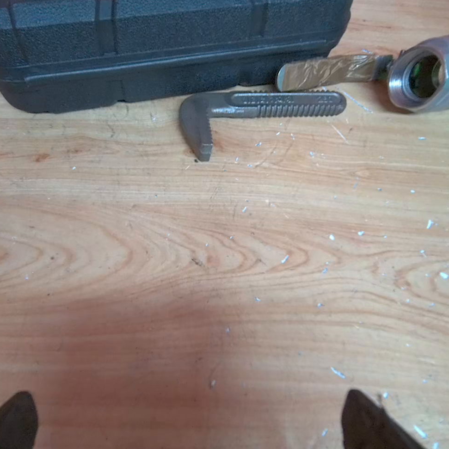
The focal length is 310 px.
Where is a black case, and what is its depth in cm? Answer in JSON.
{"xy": [89, 34], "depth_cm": 17.5}
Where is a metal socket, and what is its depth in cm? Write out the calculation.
Pixel: (440, 73)
Edge pixels: (434, 38), (448, 108)
Size in the image = sqrt((448 - 434)^2 + (108 - 38)^2) = 71 px
Actual size: about 4.5 cm
Distance = focal length * actual size / size in the image = 310 * 4.5 / 71 = 19.6 cm
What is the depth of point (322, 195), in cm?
19.9
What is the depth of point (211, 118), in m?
0.223
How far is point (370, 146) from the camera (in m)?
0.219
